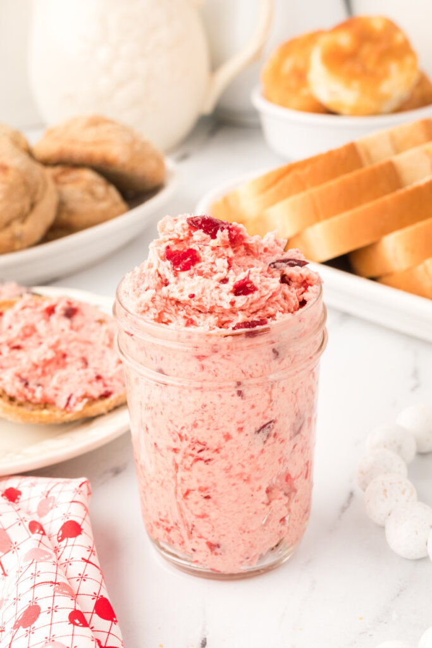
**Question:** Width of the whipped cranberry butter at x=221, y=392 greater than 100 millimetres?
**Answer:** No.

**Question:** Need the whipped cranberry butter at x=221, y=392's length. Measure in mm.
**Answer:** 132

**Question:** If you measured the cinnamon muffin at x=104, y=152 with a tape, what would you get along its longest side? Measure in mm.
**Answer:** 84

**Question:** what is distance of the jar rim at x=217, y=331 to the camera
Measure in mm.
**Answer:** 362

**Question:** Camera distance of the round white bead at x=387, y=495? Measure in mm.
**Answer:** 434

